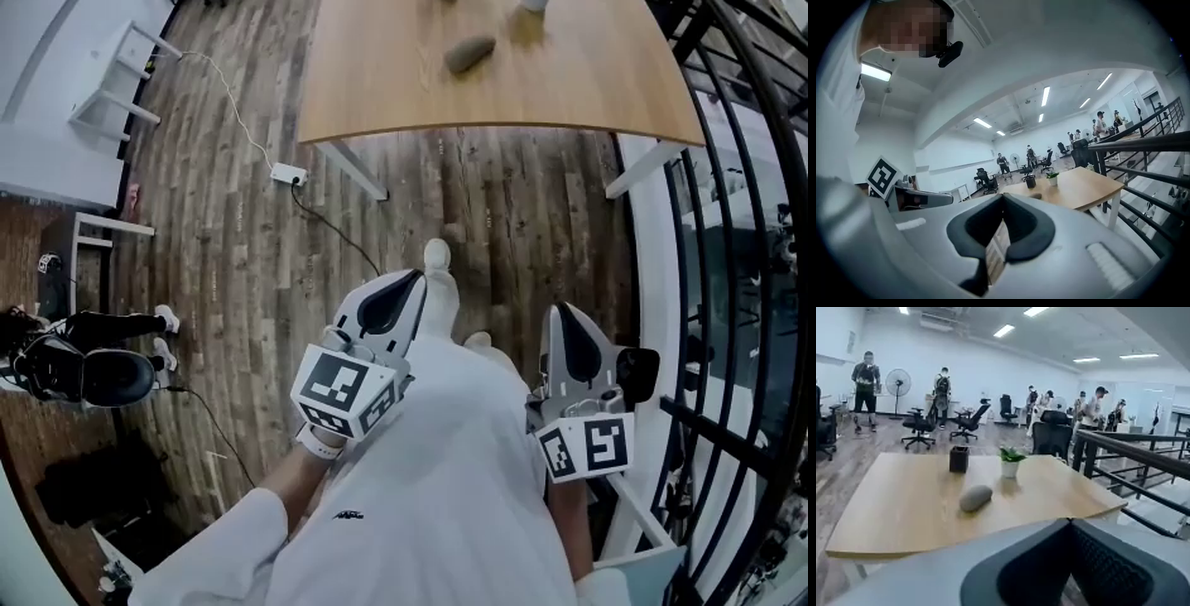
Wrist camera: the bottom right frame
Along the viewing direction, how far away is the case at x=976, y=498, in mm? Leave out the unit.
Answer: 767
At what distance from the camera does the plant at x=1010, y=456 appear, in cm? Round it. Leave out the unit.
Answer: 102
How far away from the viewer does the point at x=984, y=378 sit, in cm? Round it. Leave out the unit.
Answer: 579
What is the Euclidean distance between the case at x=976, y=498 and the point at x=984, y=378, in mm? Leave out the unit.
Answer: 5657
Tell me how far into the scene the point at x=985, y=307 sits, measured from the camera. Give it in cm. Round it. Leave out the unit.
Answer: 442
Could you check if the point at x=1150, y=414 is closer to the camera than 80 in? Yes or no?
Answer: no
